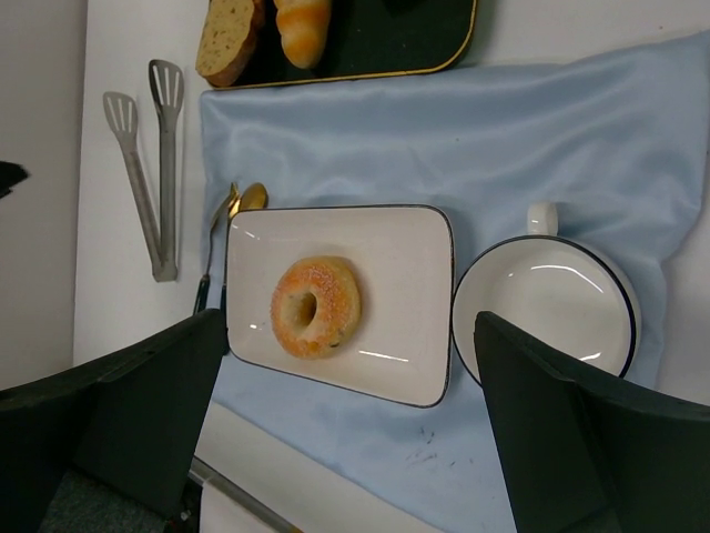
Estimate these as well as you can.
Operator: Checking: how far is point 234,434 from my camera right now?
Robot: Looks like 501 mm.
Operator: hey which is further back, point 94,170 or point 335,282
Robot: Point 94,170 is deeper.
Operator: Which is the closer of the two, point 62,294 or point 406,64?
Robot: It's point 406,64.
